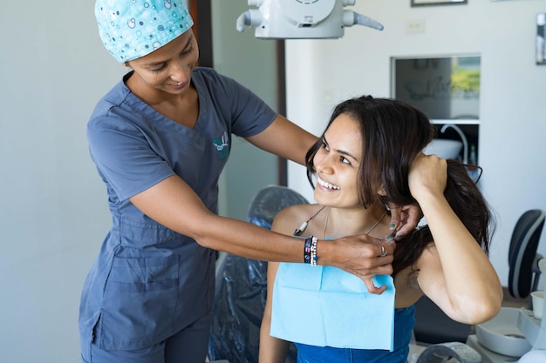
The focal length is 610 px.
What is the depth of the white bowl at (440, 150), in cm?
374.4
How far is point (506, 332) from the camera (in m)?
1.70
